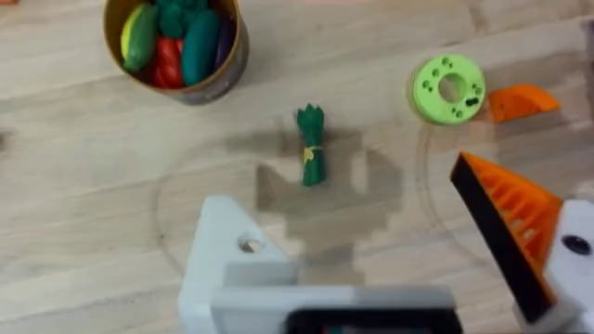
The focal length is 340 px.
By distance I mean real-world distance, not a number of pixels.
Can you measure pixel (590, 91) to pixel (474, 279)?
Answer:
approx. 33.1 centimetres
depth of the bucket at (177, 42)
Answer:
approx. 39.2 centimetres
